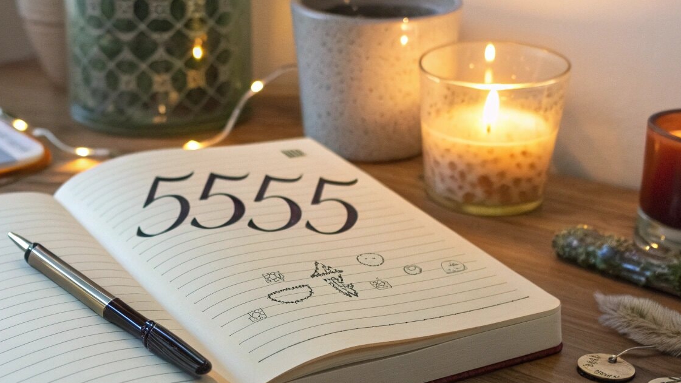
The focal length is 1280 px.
| range the silver and black pen at pixel (113, 308) to the gray speckled ceramic mug at pixel (367, 62) | 27.2 cm |
| the spot at (604, 3) depth value | 73.4 cm |
| measured distance the spot at (604, 3) to the dried herb bundle at pixel (644, 264) | 17.8 cm |
| which nearer the gray speckled ceramic mug at pixel (367, 62) or the silver and black pen at pixel (113, 308) | the silver and black pen |
| range the spot at (643, 372) to the spot at (111, 0) | 40.6 cm |
| closer to camera (the dried herb bundle at pixel (644, 264) vs the spot at (111, 0)) | the dried herb bundle at pixel (644, 264) |
| distance from camera to the spot at (643, 372) | 57.7 cm |
